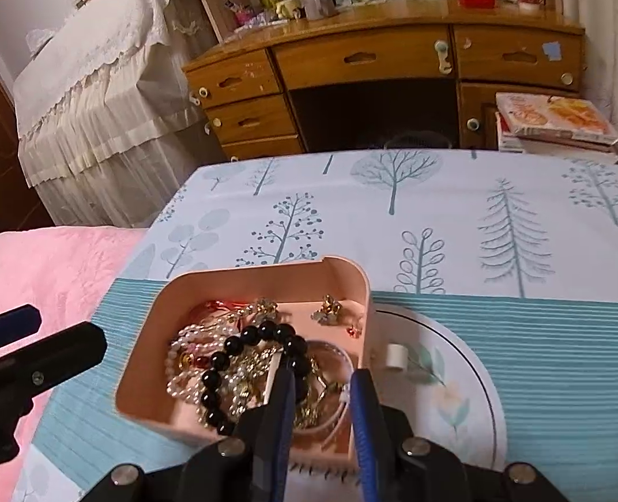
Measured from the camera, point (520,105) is 0.598 m away.
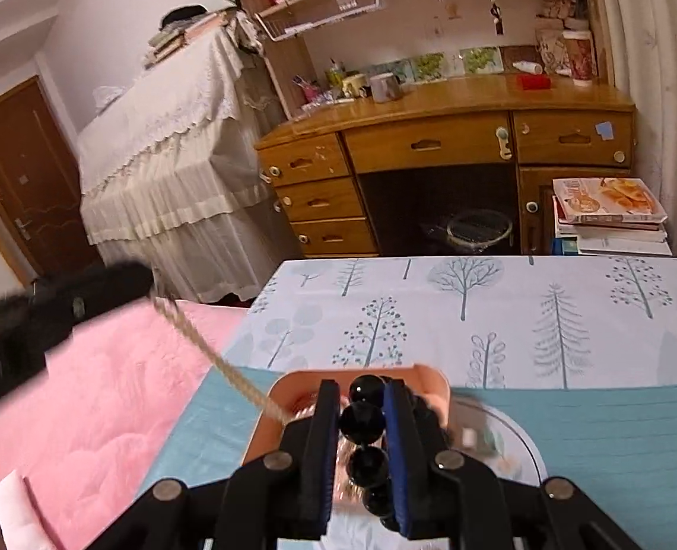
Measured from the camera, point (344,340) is 0.431 m away.
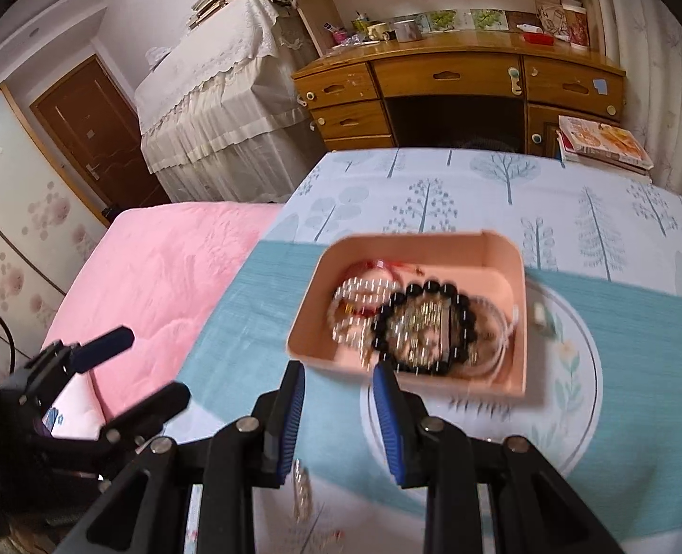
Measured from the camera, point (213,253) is 0.673 m away.
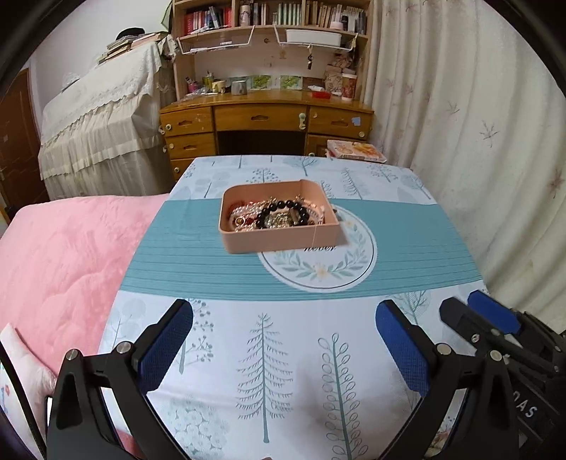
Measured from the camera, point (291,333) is 0.251 m away.
